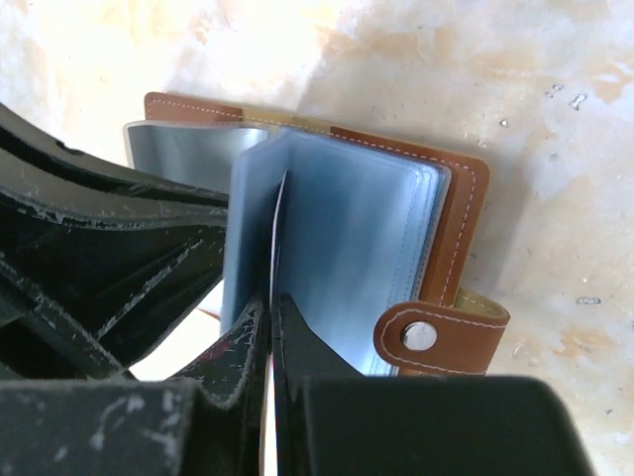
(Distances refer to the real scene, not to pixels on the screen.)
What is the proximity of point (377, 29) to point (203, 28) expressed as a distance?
8.0cm

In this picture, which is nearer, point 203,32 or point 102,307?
point 102,307

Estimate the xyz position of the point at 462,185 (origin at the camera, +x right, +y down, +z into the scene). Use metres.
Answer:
(0.043, -0.015, 0.130)

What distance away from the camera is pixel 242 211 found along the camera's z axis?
0.12 m

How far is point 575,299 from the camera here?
137 millimetres

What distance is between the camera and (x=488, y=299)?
143 mm

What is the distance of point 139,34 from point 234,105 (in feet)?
0.22

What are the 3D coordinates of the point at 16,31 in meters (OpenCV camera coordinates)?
(-0.185, -0.127, 0.249)

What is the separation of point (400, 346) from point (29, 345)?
10.6 cm

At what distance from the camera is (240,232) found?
0.393 feet

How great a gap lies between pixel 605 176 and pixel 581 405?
7.4 cm

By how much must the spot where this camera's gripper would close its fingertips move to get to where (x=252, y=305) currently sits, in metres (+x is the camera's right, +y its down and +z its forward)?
(-0.004, -0.001, -0.021)

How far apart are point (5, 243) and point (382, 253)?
4.22 inches

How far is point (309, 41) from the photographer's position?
6.23 inches

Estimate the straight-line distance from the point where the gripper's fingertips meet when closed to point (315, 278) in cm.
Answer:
1.9

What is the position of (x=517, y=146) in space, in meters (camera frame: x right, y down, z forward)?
(0.061, -0.028, 0.134)

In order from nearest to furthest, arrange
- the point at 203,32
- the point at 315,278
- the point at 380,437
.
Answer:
the point at 380,437, the point at 315,278, the point at 203,32

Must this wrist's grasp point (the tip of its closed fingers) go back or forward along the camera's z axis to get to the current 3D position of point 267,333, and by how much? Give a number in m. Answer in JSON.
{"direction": "back", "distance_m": 0.041}

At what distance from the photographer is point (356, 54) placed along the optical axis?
15.1cm

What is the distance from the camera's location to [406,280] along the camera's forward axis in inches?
5.44

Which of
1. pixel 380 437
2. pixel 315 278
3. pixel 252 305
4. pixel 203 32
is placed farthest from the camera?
pixel 203 32

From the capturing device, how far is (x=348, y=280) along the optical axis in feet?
0.50

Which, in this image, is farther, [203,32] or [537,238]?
[203,32]

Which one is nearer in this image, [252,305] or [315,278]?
[252,305]

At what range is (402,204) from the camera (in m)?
0.14

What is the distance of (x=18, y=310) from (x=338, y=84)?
0.12m

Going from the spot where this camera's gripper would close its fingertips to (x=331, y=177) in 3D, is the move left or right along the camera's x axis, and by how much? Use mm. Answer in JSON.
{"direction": "right", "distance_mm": 20}
